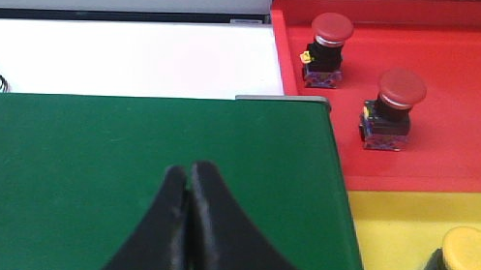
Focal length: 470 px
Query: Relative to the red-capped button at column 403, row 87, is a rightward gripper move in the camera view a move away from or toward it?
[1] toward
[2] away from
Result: 1
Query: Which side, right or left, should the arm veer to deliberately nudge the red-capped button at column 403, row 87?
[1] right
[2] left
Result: 1
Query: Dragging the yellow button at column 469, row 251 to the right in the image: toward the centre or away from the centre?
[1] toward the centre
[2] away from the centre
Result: 2
